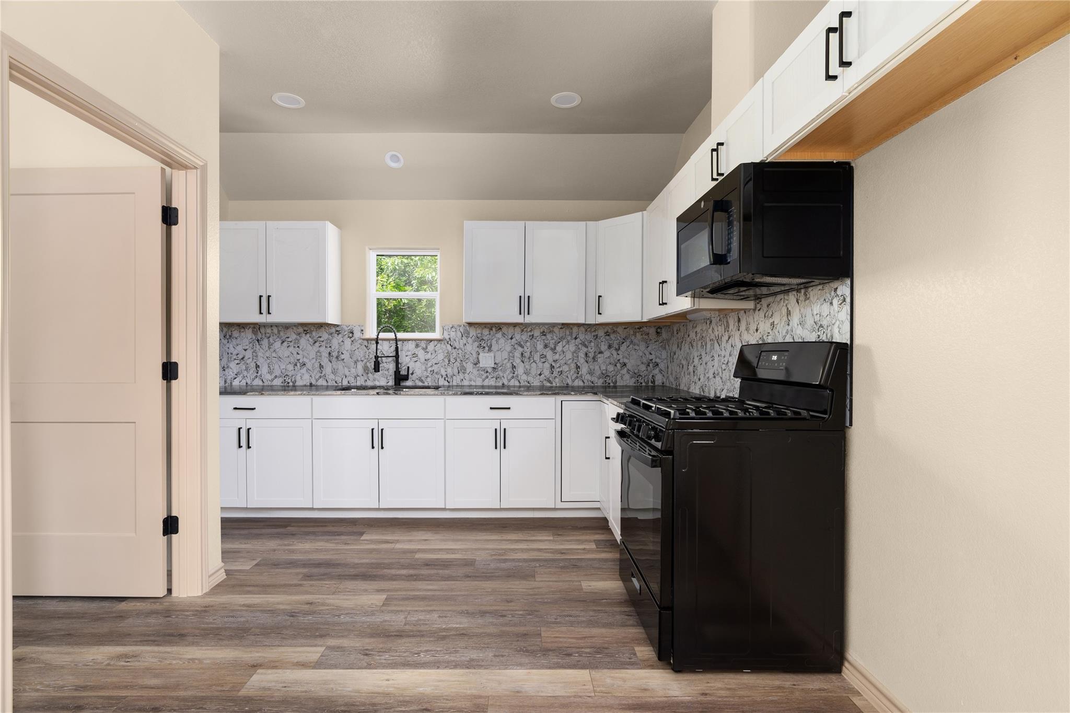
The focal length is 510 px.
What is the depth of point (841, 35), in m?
1.304
